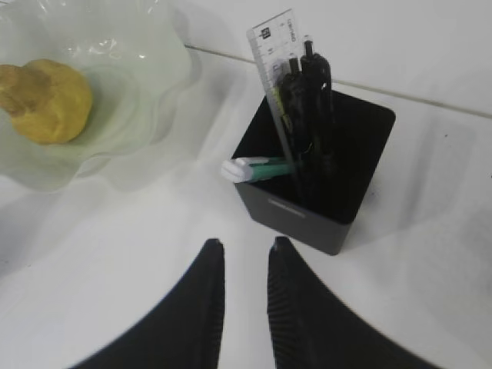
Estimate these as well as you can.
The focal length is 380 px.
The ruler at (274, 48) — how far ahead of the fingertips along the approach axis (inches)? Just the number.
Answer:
4.3
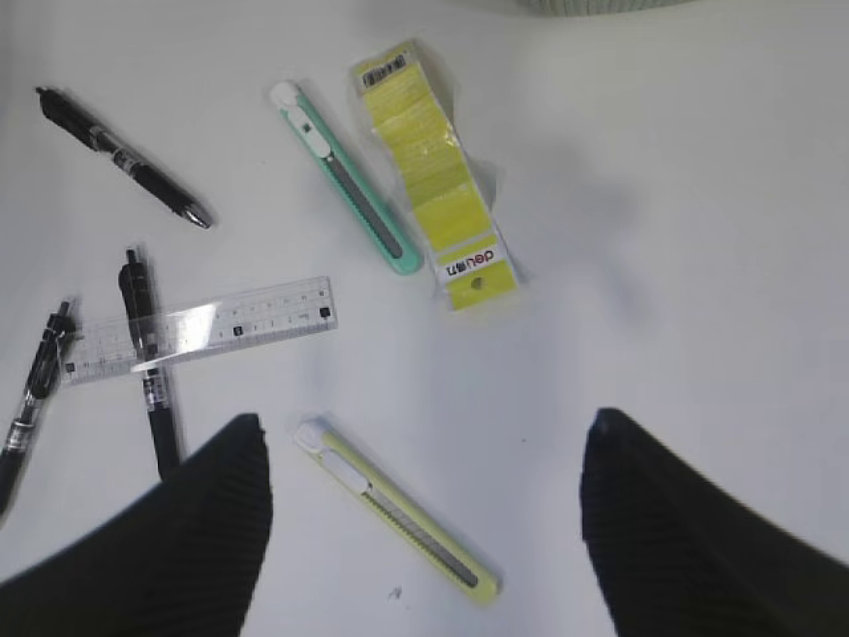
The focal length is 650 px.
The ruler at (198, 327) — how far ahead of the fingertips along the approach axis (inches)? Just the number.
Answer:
9.1
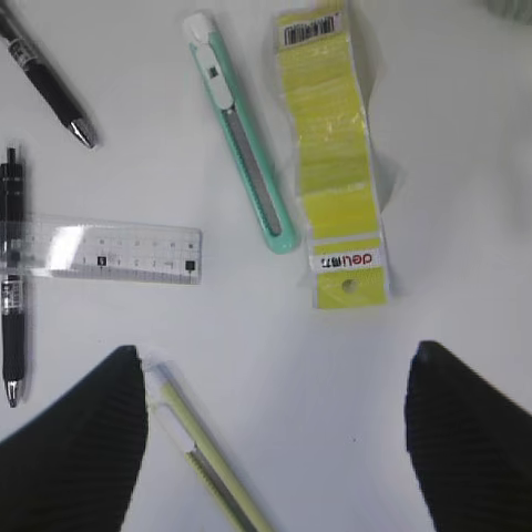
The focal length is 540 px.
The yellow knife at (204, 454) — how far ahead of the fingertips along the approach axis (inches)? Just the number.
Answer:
4.7
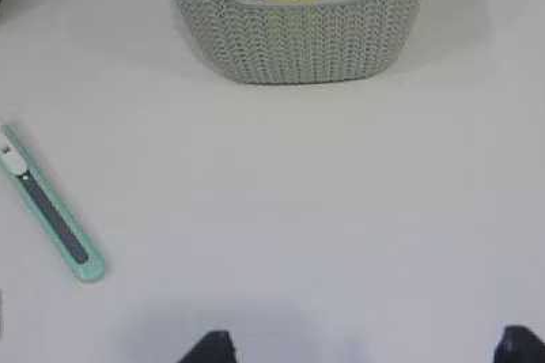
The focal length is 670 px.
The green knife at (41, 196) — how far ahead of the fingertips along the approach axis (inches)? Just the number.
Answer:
9.3
